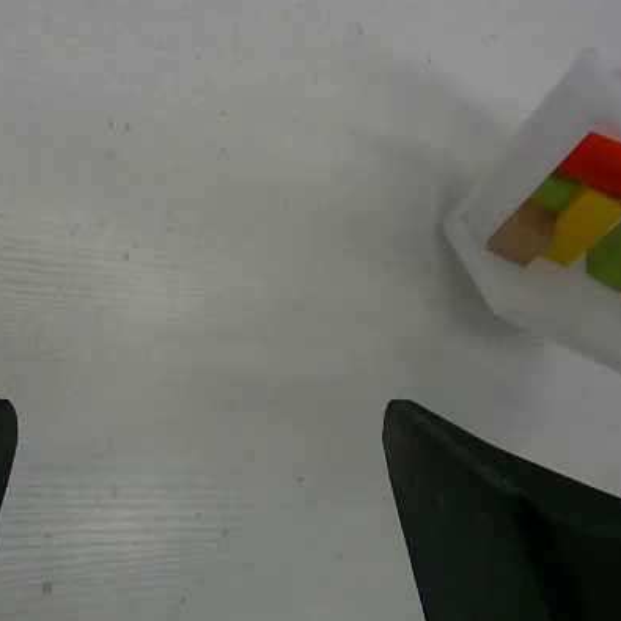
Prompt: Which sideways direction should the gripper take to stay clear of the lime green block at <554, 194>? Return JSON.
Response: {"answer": "left"}

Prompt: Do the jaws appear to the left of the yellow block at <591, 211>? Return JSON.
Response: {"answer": true}

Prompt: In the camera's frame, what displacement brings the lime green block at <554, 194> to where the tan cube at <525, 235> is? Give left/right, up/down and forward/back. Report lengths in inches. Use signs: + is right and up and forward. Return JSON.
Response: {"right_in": -0.4, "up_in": -0.8, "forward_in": 0.4}

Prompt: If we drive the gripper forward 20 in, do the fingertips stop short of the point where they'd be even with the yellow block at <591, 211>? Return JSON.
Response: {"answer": false}

